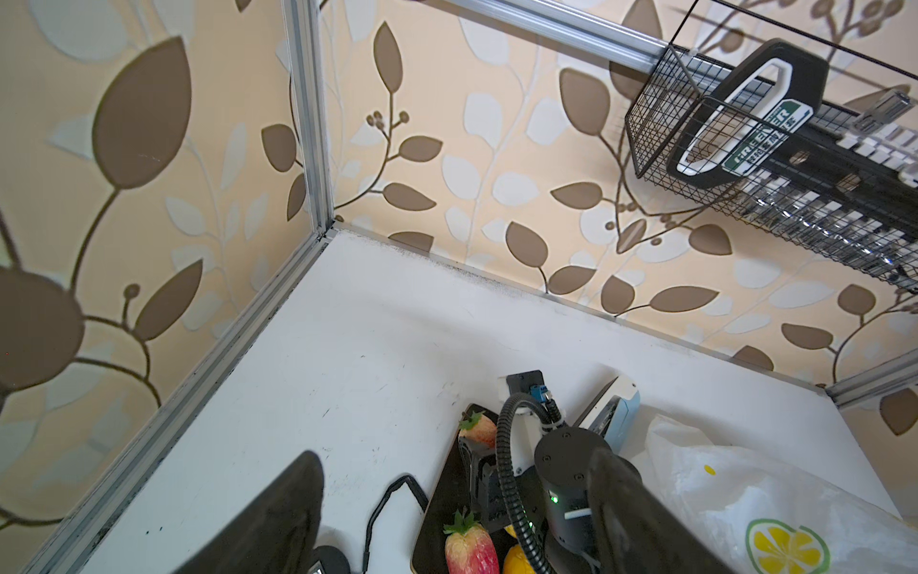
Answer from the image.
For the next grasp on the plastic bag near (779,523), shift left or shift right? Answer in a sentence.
To line up with the plastic bag near (779,523), the gripper must shift right.

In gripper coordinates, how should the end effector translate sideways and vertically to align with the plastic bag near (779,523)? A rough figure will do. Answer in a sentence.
The alignment correction needed for the plastic bag near (779,523) in the gripper's frame is 13 in right and 10 in down.

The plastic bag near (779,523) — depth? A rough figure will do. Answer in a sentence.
Relative to the camera, the plastic bag near (779,523) sits at a depth of 13 in.

